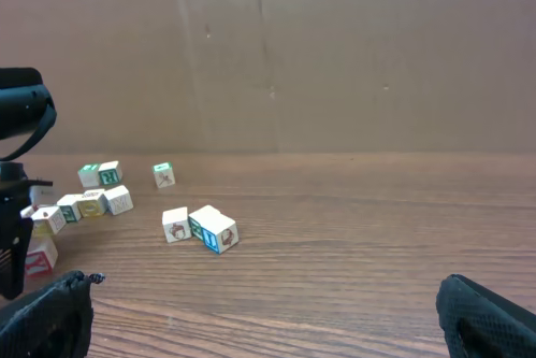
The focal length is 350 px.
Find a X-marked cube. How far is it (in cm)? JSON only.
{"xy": [174, 217], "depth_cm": 43.3}
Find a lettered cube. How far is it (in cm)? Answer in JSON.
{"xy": [67, 203], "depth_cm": 50.1}
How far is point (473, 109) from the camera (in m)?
0.543
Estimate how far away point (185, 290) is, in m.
0.359
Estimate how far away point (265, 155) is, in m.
0.653
